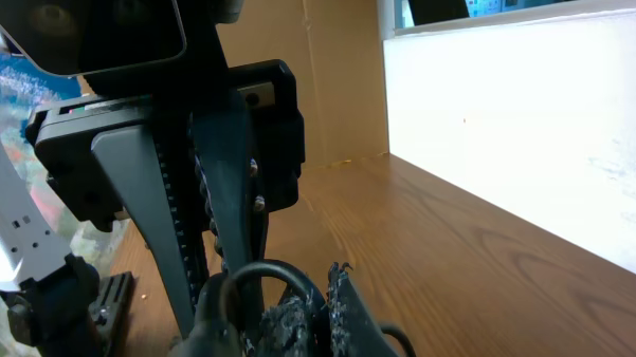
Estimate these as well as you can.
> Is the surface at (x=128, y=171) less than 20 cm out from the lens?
Yes.
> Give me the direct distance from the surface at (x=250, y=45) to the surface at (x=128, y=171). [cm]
About 88.6 cm.
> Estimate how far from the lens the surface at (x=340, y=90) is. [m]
About 1.022 m.
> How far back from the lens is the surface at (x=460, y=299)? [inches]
About 19.4 in.
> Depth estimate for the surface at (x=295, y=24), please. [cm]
About 93.2 cm.
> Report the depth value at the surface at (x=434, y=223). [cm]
About 69.4 cm.
